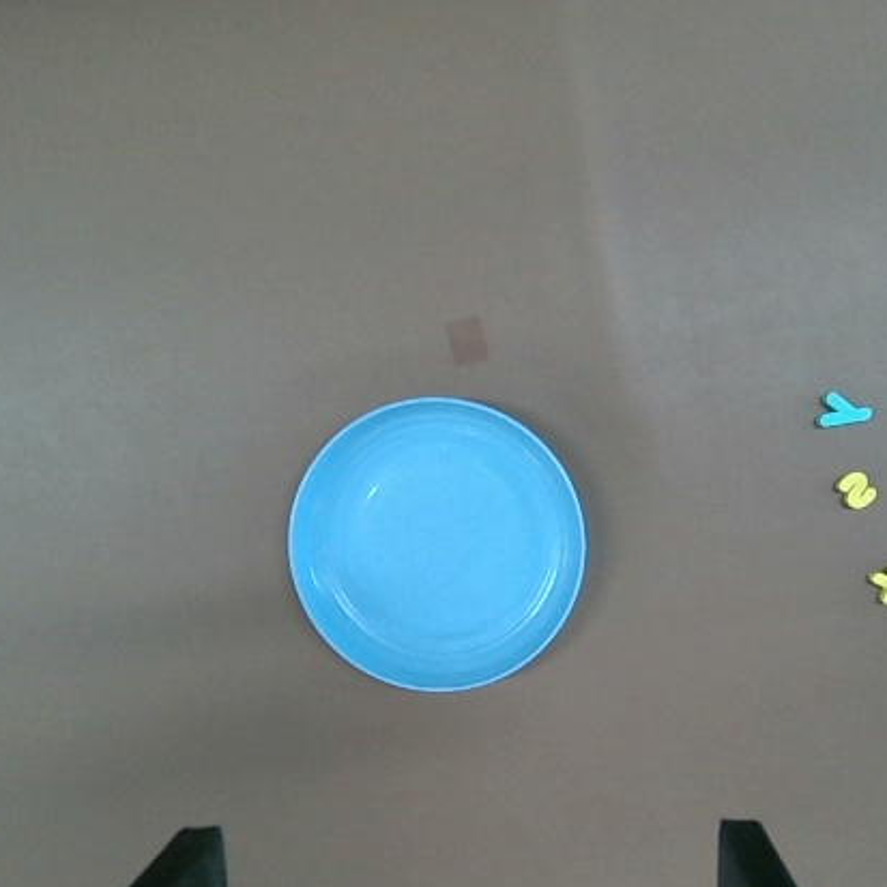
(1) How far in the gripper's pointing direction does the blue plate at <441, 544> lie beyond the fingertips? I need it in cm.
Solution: Around 41.2 centimeters
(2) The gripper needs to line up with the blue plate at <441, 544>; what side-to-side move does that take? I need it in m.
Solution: 0.051 meters to the left
